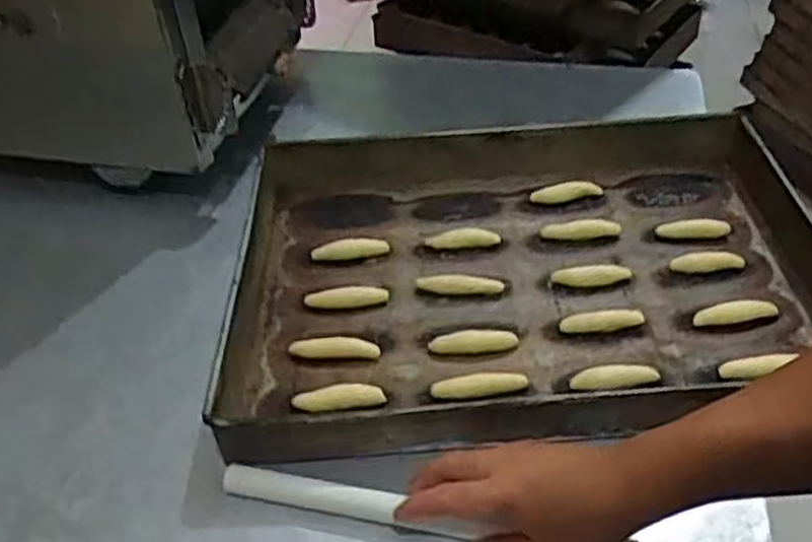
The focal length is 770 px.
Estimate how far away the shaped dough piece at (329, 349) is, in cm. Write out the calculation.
Edge pixels: (288, 348), (380, 348)
Physical size: about 7.8 cm
Apparent size = 380 - 288 = 92 px
Distance = focal length * physical size / apparent size = 770 * 7.8 / 92 = 65.3 cm
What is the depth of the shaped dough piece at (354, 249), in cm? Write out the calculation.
Edge pixels: (310, 253), (390, 245)
Physical size: about 7.8 cm
Apparent size = sqrt((390 - 310)^2 + (253 - 245)^2) = 80 px
Distance = focal length * physical size / apparent size = 770 * 7.8 / 80 = 75.1 cm
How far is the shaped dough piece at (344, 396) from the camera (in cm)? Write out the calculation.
Edge pixels: (290, 402), (385, 393)
Physical size: about 7.5 cm
Apparent size = sqrt((385 - 290)^2 + (402 - 393)^2) = 95 px
Distance = focal length * physical size / apparent size = 770 * 7.5 / 95 = 60.8 cm
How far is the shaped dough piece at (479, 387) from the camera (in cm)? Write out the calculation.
Edge pixels: (429, 392), (528, 378)
Physical size: about 7.9 cm
Apparent size = sqrt((528 - 429)^2 + (392 - 378)^2) = 100 px
Distance = focal length * physical size / apparent size = 770 * 7.9 / 100 = 60.8 cm
